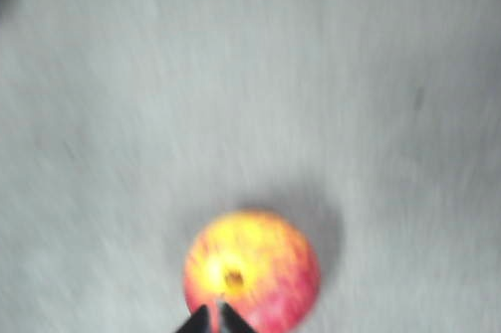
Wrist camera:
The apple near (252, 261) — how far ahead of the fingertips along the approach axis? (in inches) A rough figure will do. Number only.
4
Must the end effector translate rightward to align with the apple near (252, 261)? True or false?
true
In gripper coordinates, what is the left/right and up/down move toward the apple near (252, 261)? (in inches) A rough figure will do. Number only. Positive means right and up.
[1, -1]
